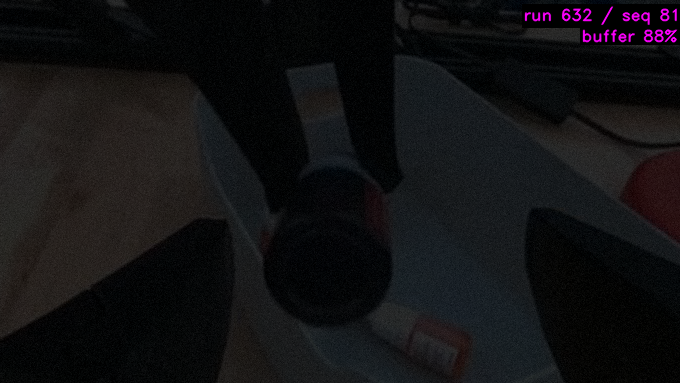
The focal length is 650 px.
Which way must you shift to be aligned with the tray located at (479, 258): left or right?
right
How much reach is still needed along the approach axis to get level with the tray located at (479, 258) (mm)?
191 mm
